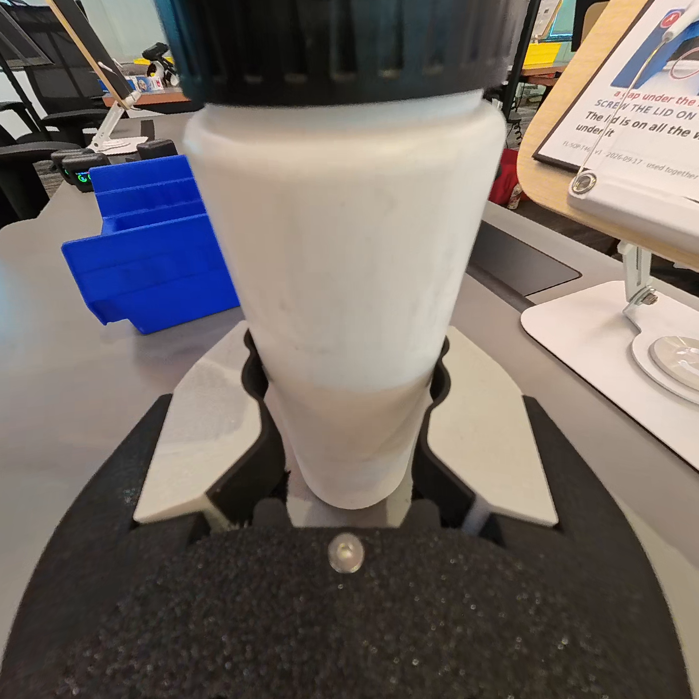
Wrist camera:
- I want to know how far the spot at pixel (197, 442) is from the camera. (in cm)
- 7.2 centimetres.
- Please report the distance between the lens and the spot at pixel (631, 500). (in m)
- 0.176 metres.
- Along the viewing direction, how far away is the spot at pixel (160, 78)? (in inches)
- 56.7 inches.
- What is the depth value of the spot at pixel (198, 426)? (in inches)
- 3.0 inches.
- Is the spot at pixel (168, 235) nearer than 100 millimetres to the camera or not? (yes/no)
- No.
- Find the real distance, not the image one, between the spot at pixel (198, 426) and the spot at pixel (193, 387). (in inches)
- 0.7 inches.
